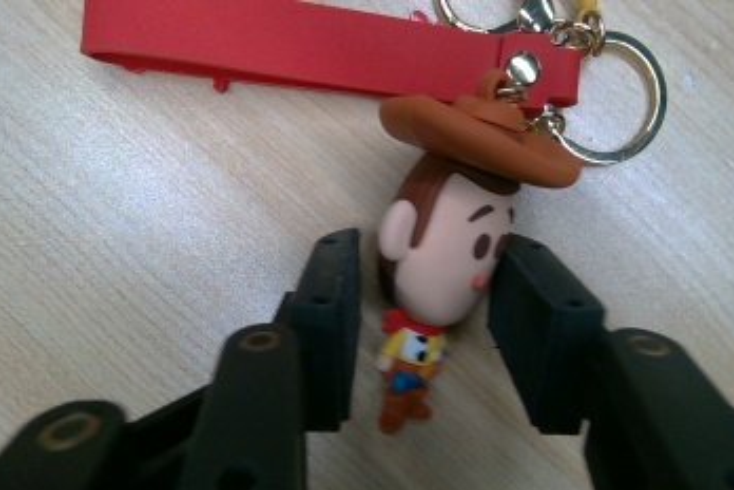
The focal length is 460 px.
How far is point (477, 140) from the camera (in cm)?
7.0
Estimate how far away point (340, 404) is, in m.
0.076
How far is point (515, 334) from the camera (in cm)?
8.2
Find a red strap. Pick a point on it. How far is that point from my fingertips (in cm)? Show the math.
Where the fingertips would meet: at (425, 279), depth ≈ 11.2 cm
Red strap: at (266, 41), depth ≈ 9.8 cm
Forward = object depth - fingertip depth = 9.8 - 11.2 = -1.4 cm
Right of the fingertips ≈ -3.5 cm
Down from the fingertips ≈ -5.2 cm
Distance = √(forward² + right² + down²) = √((-1.4)² + (-3.5)² + (-5.2)²) = 6.4 cm
